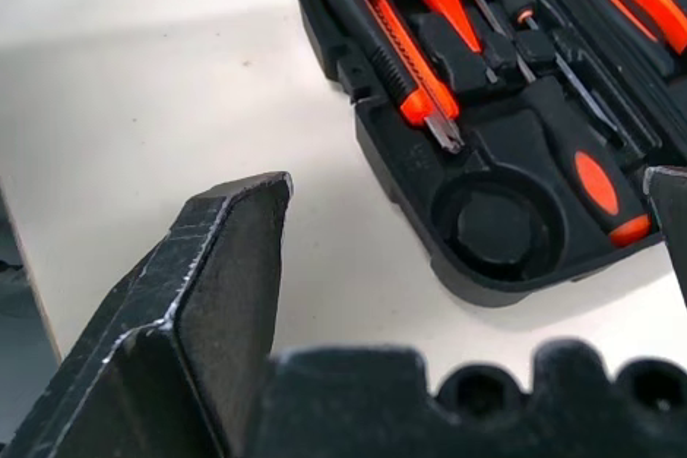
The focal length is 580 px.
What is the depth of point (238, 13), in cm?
30.5
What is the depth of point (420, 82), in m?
0.270
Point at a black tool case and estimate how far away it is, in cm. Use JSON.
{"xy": [502, 223], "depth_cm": 25.0}
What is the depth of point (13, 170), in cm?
23.3
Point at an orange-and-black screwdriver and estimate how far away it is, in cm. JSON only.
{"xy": [369, 15], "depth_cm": 28.5}
